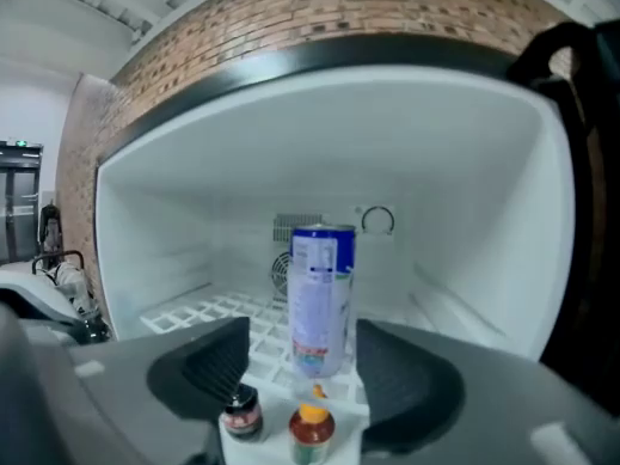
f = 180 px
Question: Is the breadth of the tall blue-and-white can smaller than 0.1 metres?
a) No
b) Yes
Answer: b

